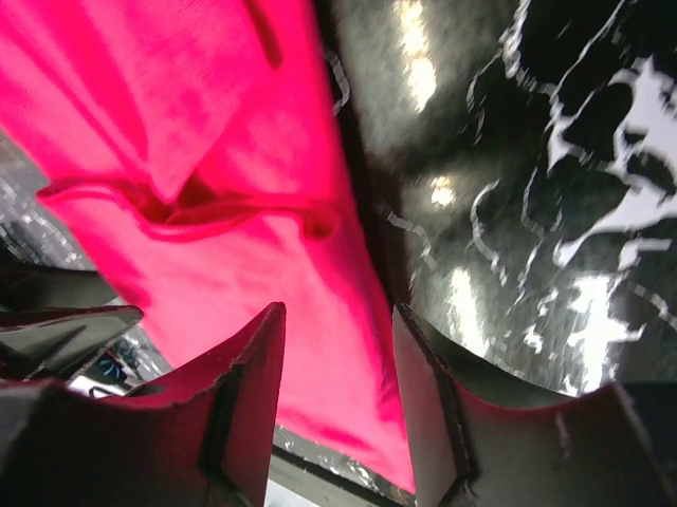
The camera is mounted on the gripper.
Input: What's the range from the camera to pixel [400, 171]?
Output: 5.3in
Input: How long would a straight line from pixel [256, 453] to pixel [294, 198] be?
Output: 3.4in
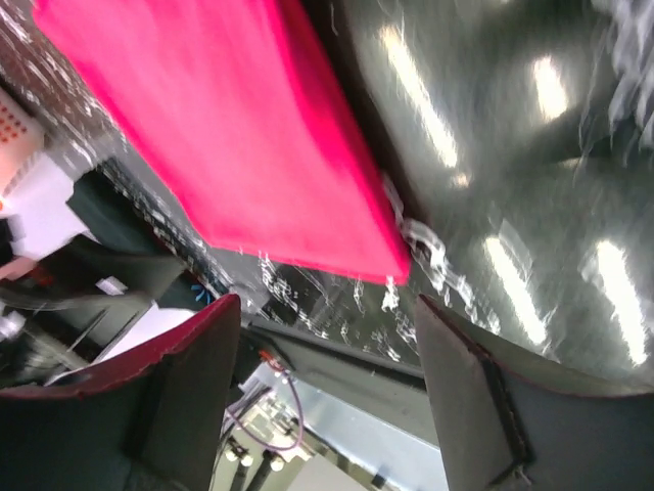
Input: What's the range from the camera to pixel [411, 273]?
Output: 9.1in
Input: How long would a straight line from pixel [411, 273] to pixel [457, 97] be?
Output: 4.6in
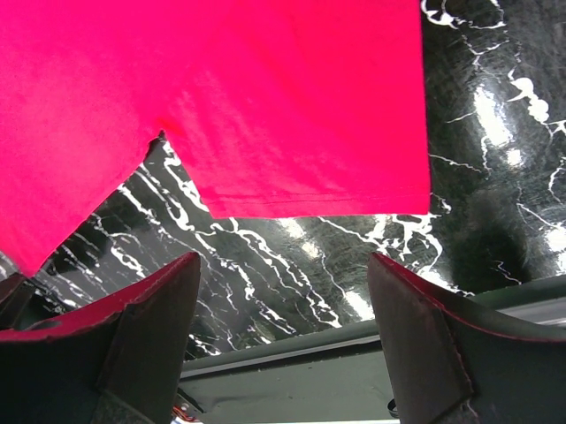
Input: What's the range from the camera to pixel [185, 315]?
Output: 5.0in
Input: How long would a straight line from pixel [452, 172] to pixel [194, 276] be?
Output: 6.9in
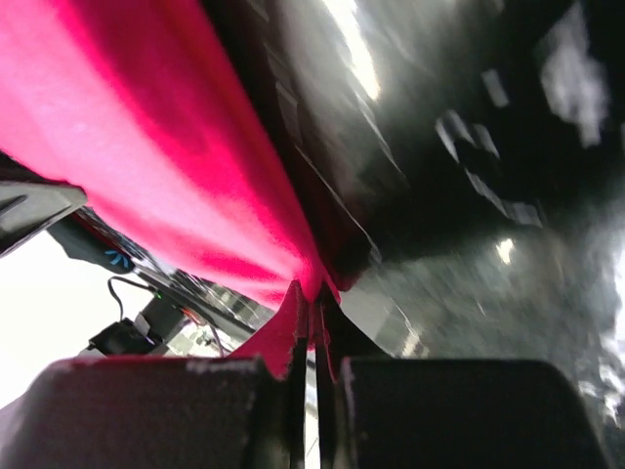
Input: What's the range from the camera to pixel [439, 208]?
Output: 3.1in
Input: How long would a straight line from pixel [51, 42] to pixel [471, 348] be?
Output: 6.1in
